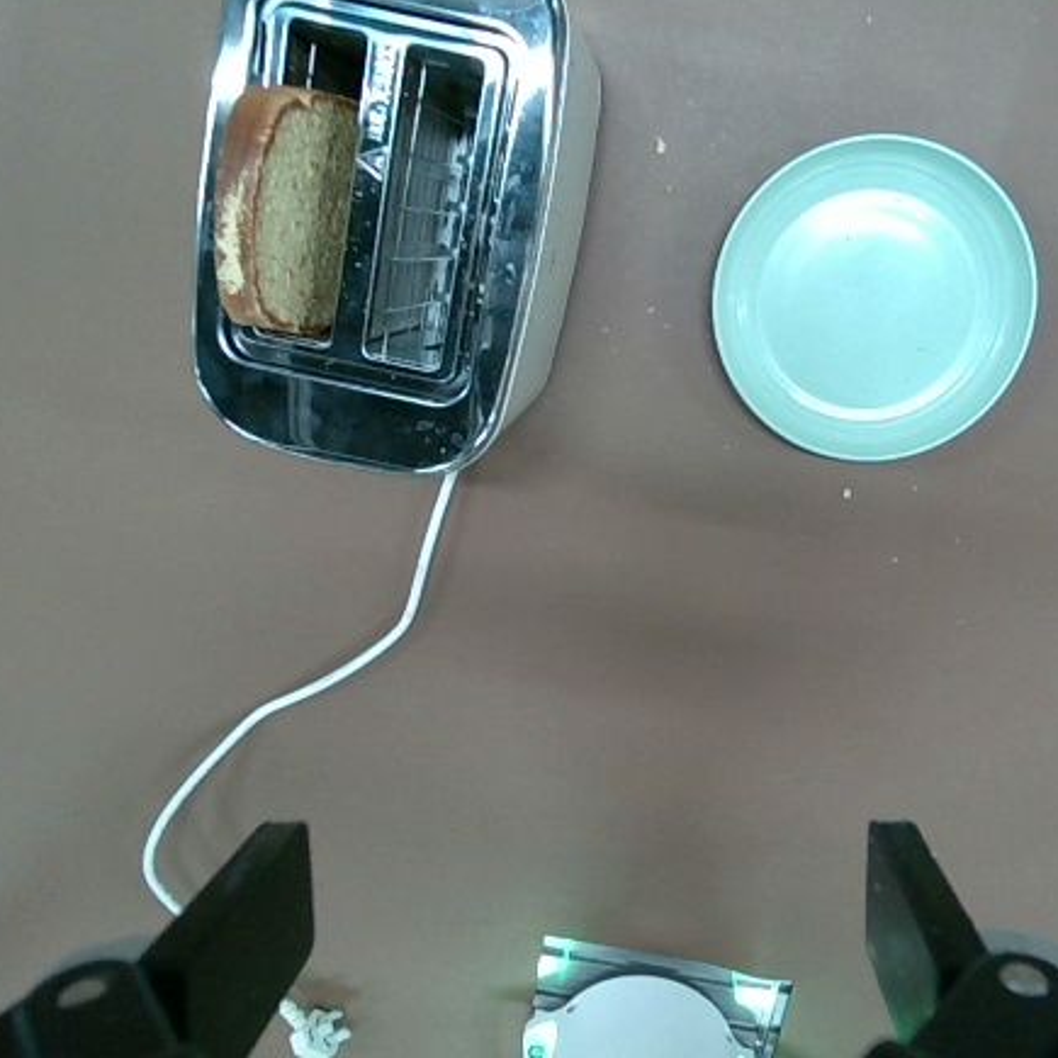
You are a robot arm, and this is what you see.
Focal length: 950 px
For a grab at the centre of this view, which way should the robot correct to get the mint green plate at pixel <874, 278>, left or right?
Right.

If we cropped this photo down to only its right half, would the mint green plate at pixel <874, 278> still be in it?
Yes.

